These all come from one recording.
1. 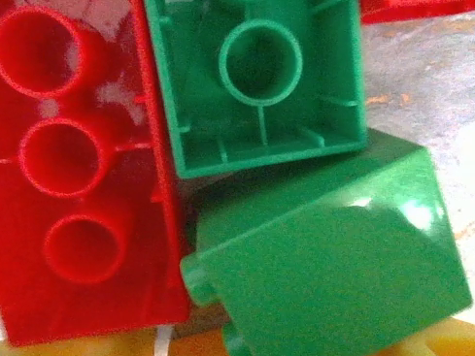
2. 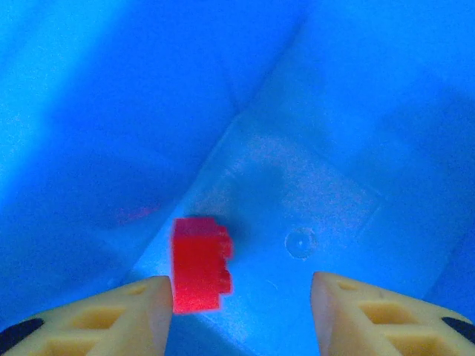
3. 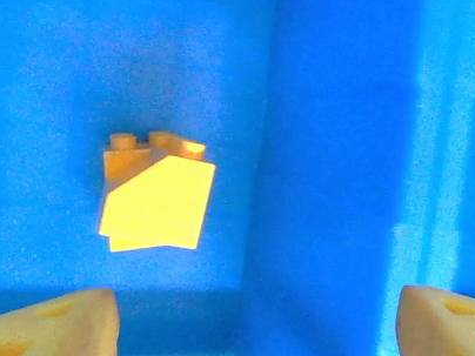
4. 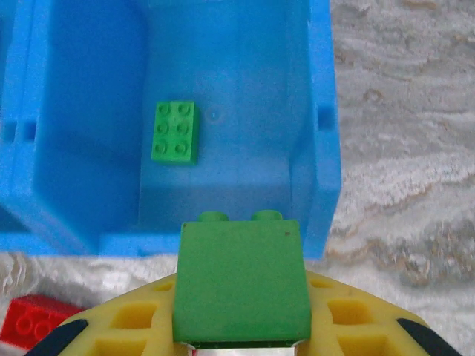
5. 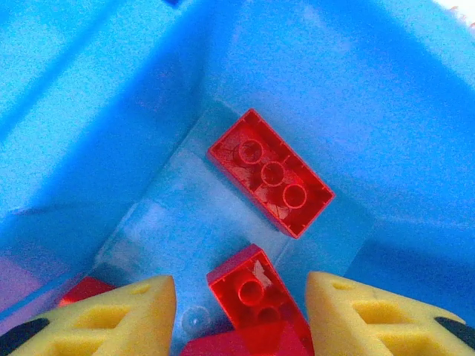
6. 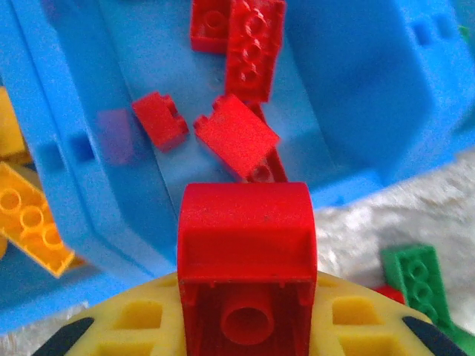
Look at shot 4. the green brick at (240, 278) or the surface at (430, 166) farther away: the surface at (430, 166)
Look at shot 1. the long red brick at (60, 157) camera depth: 0.069m
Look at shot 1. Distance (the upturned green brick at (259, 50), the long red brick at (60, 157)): 0.041m
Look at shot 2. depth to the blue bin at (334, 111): 0.146m
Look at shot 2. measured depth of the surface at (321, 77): 0.145m
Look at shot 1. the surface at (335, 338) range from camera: 0.061m
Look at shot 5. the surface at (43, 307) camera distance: 0.112m
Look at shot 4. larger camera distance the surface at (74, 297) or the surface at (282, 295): the surface at (74, 297)
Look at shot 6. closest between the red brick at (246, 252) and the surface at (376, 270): the red brick at (246, 252)
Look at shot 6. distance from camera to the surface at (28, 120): 0.102m
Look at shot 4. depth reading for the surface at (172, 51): 0.260m
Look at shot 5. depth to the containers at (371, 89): 0.086m
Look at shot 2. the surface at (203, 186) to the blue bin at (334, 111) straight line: 0.077m
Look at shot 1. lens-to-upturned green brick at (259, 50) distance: 0.071m
